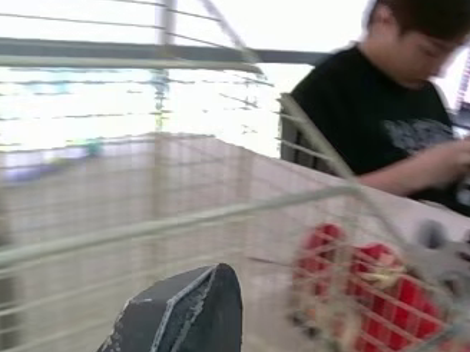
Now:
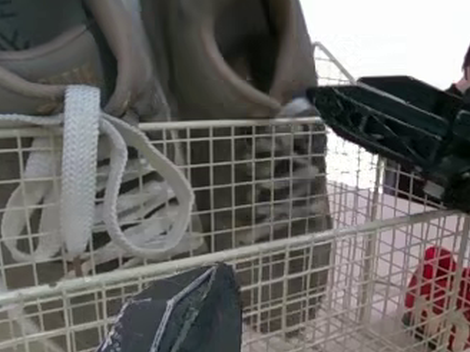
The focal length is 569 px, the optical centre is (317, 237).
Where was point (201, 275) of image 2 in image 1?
on the gripper
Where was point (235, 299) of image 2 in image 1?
on the gripper
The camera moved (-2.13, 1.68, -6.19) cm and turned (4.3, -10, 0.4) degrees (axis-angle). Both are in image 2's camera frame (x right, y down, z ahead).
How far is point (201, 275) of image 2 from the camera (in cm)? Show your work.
Same point in image 1: it moves with the camera, so can't triangulate
Estimated depth: about 8.3 cm
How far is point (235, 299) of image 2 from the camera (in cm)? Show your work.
Same point in image 1: it moves with the camera, so can't triangulate
Estimated depth: about 9.3 cm
